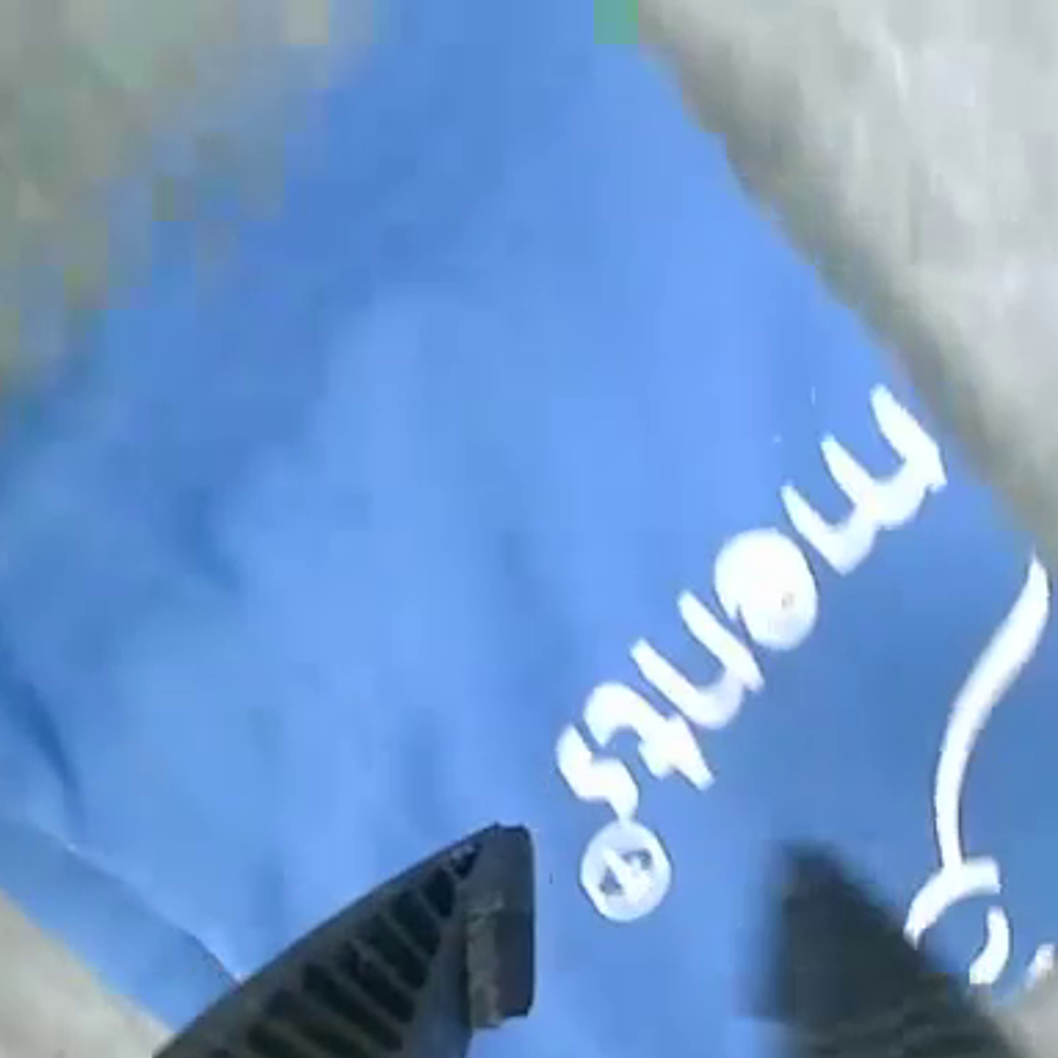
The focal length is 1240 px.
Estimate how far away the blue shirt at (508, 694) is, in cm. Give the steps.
Actual size ≈ 16.0 cm
Edge pixels: (170, 1025), (871, 340)
Apparent size = sqrt((871 - 170)^2 + (1025 - 340)^2) = 980 px
Distance = focal length * actual size / apparent size = 1240 * 16.0 / 980 = 20.2 cm
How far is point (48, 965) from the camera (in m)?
0.21
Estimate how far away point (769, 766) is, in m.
0.20
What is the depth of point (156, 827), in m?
0.20
